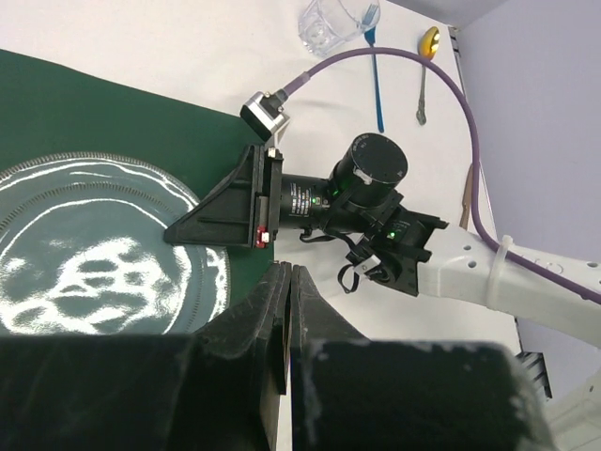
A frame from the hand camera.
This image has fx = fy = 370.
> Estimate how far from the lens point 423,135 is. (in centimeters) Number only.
65.8
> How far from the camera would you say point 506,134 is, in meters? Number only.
0.777
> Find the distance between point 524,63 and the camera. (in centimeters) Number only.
73.6
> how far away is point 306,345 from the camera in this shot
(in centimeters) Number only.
7.0
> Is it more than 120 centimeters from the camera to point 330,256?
No
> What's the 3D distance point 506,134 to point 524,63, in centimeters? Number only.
14.1
